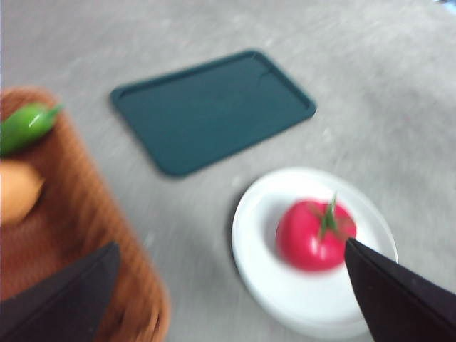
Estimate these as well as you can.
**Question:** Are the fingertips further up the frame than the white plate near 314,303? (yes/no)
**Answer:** Yes

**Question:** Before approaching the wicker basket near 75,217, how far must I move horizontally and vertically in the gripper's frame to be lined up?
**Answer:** 6.1 inches to the left, 3.3 inches down

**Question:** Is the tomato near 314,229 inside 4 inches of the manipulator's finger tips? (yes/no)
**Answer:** No

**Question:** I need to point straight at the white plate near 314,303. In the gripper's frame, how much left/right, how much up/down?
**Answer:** 3.2 inches to the right, 6.7 inches down

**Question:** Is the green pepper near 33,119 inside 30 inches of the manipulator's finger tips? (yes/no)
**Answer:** Yes

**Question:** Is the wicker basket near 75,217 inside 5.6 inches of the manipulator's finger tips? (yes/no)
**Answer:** No

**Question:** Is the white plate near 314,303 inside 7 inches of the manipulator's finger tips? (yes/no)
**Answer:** No

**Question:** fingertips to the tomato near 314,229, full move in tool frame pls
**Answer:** 3.0 inches to the right, 3.5 inches down, 6.4 inches forward

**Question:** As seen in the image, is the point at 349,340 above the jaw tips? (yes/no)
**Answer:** No

